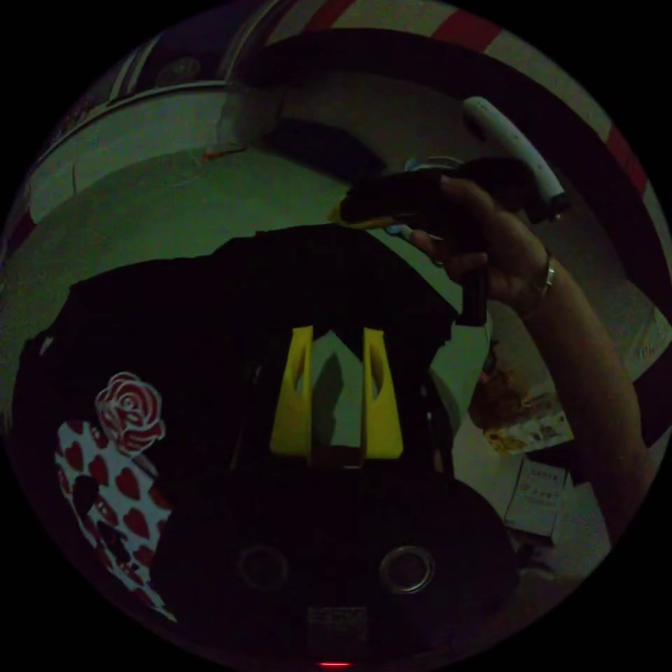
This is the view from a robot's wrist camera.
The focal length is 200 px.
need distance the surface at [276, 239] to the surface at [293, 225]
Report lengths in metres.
approx 0.063 metres
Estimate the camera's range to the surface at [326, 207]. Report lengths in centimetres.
About 38.1 centimetres.
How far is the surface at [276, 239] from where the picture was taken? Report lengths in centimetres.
Roughly 24.6 centimetres from the viewpoint.
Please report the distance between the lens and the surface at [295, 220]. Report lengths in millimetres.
About 295 millimetres.
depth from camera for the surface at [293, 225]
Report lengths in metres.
Estimated at 0.285 metres.
